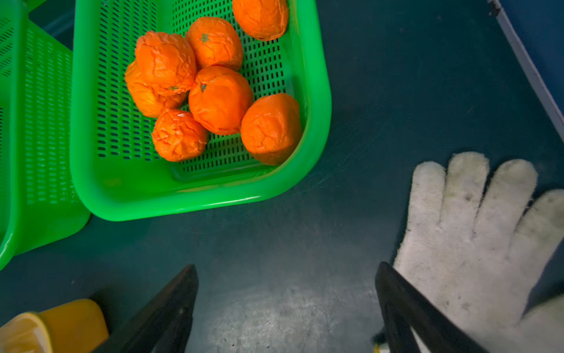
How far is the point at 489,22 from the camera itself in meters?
0.211

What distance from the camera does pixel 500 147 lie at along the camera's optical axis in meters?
0.194

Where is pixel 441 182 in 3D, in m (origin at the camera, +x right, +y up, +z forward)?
(0.158, -0.016, 0.196)

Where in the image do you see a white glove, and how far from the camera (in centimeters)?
[476, 229], 18.3 centimeters

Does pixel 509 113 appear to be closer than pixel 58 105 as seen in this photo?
Yes

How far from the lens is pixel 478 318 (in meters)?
0.173

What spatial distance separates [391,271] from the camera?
7.9cm

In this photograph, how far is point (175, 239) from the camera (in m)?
0.277

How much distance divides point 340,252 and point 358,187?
0.229ft

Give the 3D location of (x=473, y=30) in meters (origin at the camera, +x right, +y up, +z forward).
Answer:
(0.207, 0.136, 0.213)

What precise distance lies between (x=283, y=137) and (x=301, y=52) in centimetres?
6.9

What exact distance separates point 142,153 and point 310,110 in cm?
23.4

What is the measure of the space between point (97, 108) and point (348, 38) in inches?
12.12

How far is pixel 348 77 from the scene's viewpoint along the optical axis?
24.1 centimetres

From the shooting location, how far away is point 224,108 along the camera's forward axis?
0.212 metres

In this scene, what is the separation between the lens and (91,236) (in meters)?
0.317

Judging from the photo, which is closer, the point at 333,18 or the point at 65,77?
the point at 333,18

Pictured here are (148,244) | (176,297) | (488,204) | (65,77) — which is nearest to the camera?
(176,297)
